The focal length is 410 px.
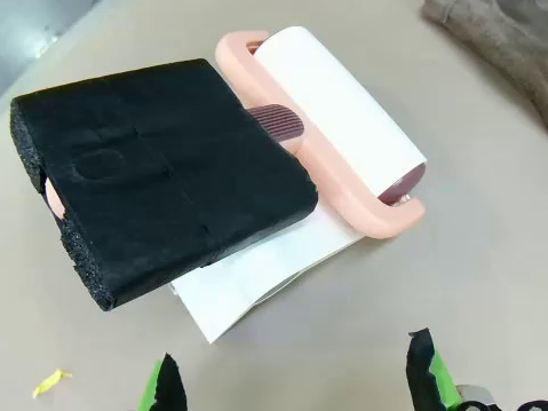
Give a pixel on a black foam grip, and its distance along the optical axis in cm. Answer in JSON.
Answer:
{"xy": [164, 173], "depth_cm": 12.7}

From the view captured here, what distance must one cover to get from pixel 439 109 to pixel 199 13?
0.613 feet

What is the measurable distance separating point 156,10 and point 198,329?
241 mm

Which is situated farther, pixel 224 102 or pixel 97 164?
pixel 224 102

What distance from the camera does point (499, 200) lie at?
23.1 centimetres

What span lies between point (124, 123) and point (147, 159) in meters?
0.017

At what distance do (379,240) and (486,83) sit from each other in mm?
132

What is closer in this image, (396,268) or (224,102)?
(224,102)

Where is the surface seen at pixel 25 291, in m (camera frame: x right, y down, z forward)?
(-0.184, 0.063, 0.266)

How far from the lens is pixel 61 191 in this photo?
110mm

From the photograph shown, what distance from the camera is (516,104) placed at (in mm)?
241

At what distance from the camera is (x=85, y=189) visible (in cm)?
11.2

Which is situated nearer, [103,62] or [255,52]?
[255,52]

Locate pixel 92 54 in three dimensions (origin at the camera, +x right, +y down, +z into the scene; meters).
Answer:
(-0.145, -0.123, 0.298)

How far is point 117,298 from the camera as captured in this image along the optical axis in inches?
4.16

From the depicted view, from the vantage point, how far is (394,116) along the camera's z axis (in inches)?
9.90

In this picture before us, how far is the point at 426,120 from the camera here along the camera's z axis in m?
0.248

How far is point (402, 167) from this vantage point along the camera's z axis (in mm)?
190
